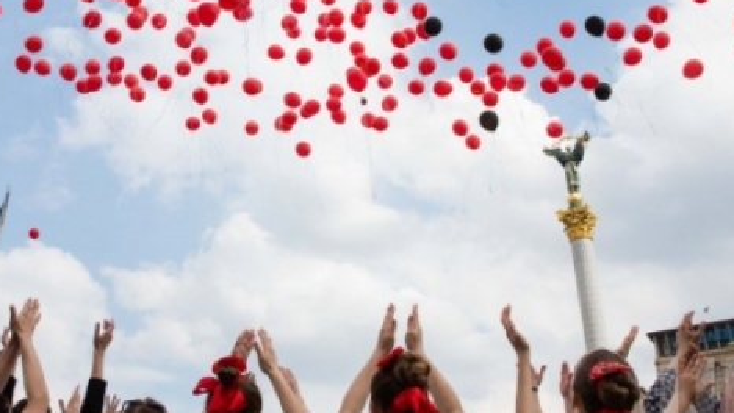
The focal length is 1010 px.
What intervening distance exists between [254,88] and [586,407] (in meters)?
7.27

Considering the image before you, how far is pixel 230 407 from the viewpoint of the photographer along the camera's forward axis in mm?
4346

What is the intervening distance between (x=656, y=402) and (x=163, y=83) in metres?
6.20

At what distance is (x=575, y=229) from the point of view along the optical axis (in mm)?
30265

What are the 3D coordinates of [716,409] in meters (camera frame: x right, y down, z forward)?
(2.45, 1.42, 6.96)

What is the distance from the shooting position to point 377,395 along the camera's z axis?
4.28 metres

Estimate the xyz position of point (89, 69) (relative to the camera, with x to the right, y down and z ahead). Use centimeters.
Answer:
(-283, -141, 1051)

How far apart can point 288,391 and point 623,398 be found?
1.59m

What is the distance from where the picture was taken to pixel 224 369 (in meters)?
4.49

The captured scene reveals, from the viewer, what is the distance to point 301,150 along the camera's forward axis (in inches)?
431

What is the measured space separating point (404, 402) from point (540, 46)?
22.8ft

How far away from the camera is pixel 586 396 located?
13.9 ft

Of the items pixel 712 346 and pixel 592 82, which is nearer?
pixel 592 82

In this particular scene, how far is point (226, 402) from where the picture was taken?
14.3 feet

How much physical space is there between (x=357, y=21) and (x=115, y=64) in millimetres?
2559

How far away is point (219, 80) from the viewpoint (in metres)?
10.9

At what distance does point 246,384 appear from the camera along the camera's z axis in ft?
14.8

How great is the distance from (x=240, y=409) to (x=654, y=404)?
3507mm

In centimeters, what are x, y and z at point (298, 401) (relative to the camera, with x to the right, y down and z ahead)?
(-33, 93, 485)
